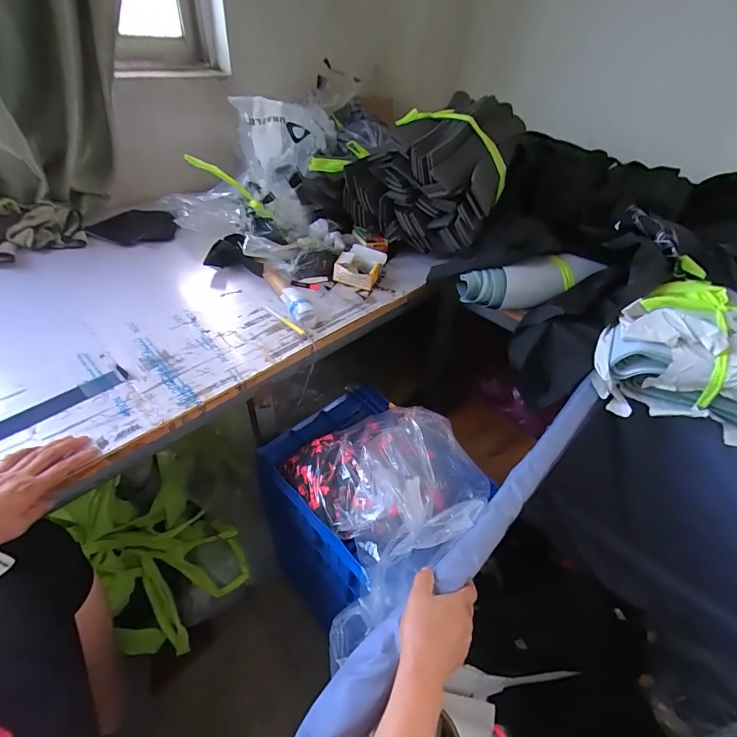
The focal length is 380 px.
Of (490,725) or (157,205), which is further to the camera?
(157,205)

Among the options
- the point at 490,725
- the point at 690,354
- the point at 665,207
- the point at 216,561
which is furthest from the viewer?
the point at 665,207

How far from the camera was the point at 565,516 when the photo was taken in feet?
3.52

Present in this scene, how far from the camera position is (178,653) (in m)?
0.91

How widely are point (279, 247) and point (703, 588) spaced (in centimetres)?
126.4

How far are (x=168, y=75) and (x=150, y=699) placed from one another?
154.9 centimetres

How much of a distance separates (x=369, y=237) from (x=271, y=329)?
0.41 meters

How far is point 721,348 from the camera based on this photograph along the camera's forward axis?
635 mm

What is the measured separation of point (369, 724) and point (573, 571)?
2.981 ft

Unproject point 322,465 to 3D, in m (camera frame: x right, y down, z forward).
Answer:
(-0.081, 0.170, 0.674)

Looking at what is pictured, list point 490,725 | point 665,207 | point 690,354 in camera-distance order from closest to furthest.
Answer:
point 690,354
point 490,725
point 665,207

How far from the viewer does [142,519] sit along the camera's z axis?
90.0 centimetres

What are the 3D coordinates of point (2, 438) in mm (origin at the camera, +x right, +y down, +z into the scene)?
(-524, 101, 551)

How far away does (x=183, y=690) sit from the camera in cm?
91.0

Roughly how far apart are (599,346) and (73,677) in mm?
1007

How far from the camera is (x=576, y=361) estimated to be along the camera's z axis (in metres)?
0.81

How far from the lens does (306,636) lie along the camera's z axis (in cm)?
97.5

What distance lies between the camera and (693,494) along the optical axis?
0.88 meters

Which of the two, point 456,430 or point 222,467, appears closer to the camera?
point 222,467

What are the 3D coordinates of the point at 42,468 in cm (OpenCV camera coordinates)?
(-42.0, 12.9, 49.6)

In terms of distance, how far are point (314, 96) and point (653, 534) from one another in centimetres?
176.3

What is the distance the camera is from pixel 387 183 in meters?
0.97

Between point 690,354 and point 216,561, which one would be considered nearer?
point 690,354
